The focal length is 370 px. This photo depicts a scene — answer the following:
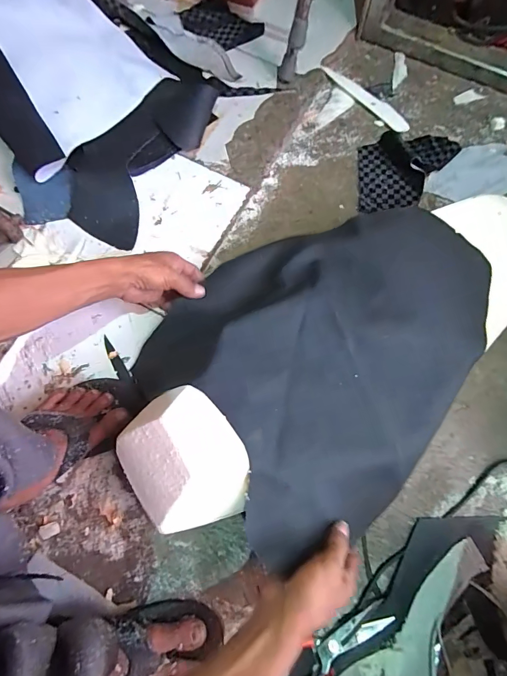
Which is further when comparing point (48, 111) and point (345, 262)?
point (48, 111)

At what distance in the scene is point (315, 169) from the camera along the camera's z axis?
0.728 metres

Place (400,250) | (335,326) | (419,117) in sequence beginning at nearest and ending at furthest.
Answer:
(335,326), (400,250), (419,117)

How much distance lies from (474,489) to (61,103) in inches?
38.27

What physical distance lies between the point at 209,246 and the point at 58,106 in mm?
398

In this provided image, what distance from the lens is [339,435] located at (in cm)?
46.4

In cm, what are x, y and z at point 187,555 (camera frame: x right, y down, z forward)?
(-9.3, 31.0, 52.3)

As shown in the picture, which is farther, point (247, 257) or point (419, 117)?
point (419, 117)

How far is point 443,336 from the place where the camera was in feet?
1.657

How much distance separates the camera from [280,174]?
72.3 centimetres

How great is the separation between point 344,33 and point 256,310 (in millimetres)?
743

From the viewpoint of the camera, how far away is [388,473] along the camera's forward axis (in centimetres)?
46.2

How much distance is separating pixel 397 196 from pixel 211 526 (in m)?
0.660

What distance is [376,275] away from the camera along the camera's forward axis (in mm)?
533

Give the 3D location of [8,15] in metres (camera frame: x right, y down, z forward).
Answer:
(-0.485, -0.639, 0.730)

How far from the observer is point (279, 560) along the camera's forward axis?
0.413 m

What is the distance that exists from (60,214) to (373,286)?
0.557m

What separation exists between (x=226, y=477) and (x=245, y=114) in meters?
0.692

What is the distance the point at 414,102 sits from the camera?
30.79 inches

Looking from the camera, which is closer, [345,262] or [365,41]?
[345,262]

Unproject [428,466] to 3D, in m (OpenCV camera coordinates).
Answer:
(0.267, 0.196, 0.561)

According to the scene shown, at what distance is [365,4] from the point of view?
0.788 metres

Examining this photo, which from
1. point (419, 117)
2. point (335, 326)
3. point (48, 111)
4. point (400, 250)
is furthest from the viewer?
point (419, 117)
